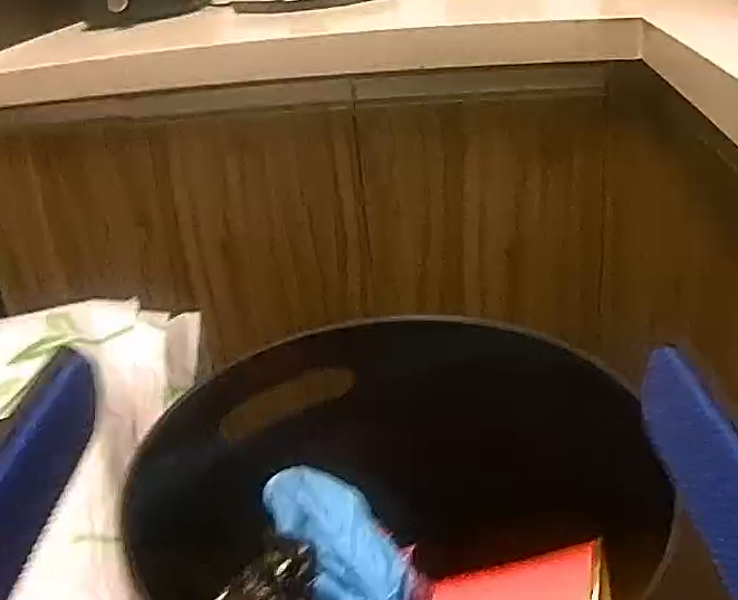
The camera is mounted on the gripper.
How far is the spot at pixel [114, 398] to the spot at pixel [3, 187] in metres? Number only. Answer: 0.607
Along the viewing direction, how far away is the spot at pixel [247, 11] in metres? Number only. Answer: 1.006
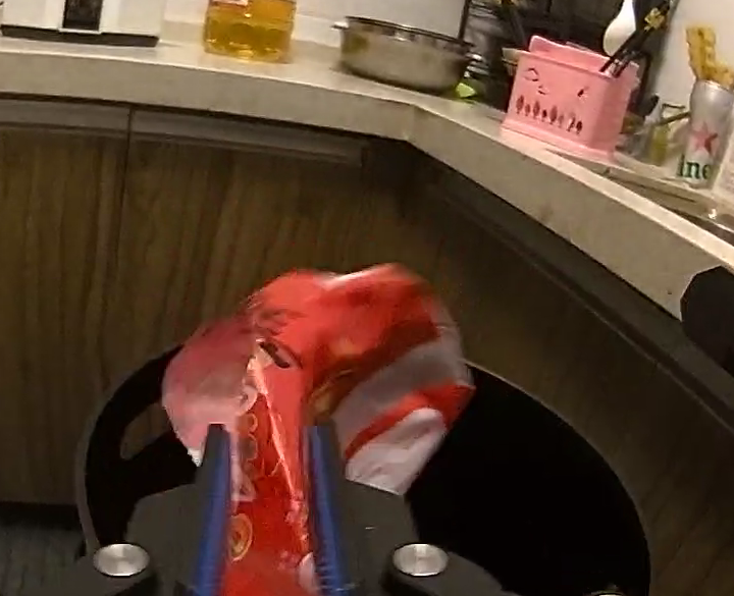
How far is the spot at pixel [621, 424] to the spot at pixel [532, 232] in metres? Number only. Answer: 0.206
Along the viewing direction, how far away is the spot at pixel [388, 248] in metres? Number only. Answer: 0.852
